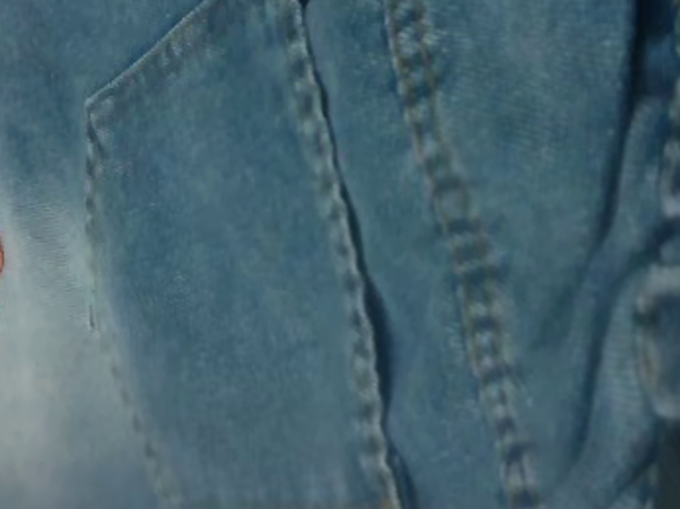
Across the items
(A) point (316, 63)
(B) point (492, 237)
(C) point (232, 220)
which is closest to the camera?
(B) point (492, 237)

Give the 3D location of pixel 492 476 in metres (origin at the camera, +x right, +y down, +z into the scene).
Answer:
(0.025, 0.037, 0.200)

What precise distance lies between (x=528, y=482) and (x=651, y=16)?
7.9cm

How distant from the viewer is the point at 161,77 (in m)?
0.27

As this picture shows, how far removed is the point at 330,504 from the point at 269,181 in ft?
0.22

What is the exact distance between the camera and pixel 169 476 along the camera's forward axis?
1.009ft

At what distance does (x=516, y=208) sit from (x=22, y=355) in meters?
0.23

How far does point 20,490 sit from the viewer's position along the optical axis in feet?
1.27

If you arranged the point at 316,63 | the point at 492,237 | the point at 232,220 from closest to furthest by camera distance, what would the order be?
the point at 492,237, the point at 316,63, the point at 232,220

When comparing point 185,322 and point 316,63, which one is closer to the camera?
point 316,63

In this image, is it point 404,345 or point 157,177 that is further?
point 157,177

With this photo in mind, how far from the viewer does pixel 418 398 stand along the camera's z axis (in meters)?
0.21

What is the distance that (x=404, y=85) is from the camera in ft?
0.65

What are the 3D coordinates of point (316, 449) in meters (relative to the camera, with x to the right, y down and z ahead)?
(-0.005, 0.040, 0.247)

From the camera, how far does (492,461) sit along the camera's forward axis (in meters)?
0.20

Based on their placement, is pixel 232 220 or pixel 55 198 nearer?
pixel 232 220

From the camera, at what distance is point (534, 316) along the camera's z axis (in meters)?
0.18

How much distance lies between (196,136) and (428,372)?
88mm

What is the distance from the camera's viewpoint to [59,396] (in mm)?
354

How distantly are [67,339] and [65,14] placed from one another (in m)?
0.10

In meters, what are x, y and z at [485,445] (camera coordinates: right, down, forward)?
(0.024, 0.031, 0.199)

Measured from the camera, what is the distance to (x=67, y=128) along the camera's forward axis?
0.32 m

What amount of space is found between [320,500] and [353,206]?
0.07 metres
